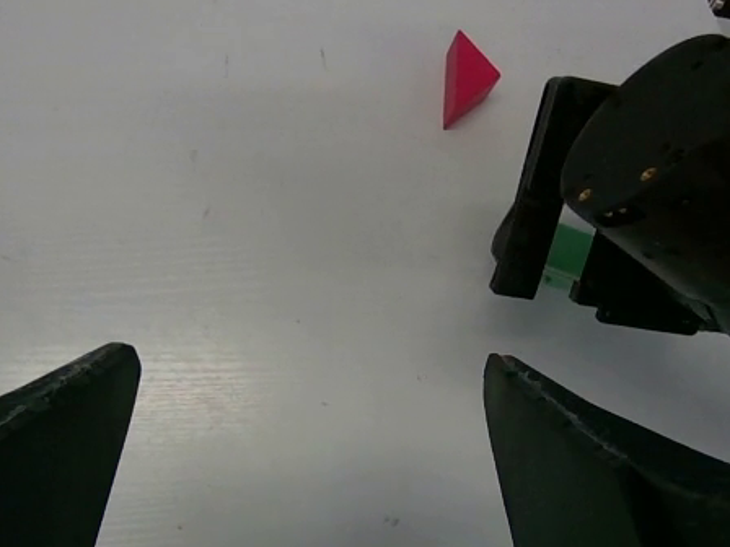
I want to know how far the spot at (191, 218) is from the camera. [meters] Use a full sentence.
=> The camera is separated from the spot at (191, 218) by 0.39 meters.
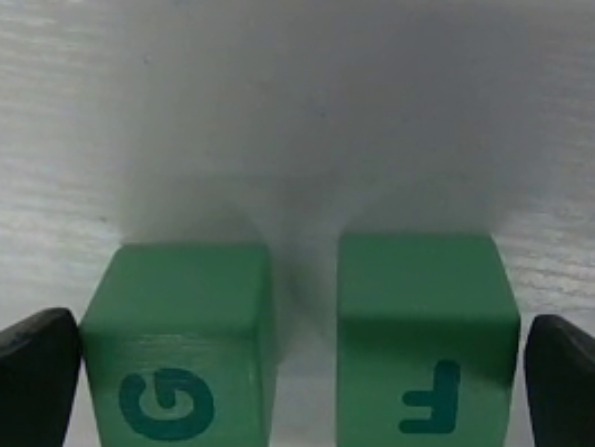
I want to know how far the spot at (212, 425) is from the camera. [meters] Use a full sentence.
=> The camera is separated from the spot at (212, 425) by 0.15 meters.
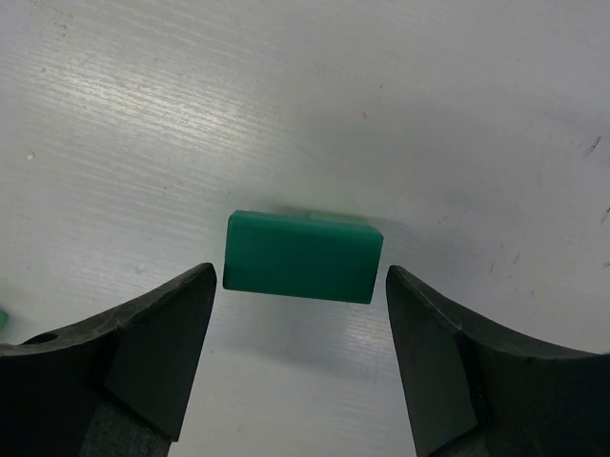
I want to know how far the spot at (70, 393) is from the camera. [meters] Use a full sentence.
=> The camera is separated from the spot at (70, 393) by 0.06 meters.
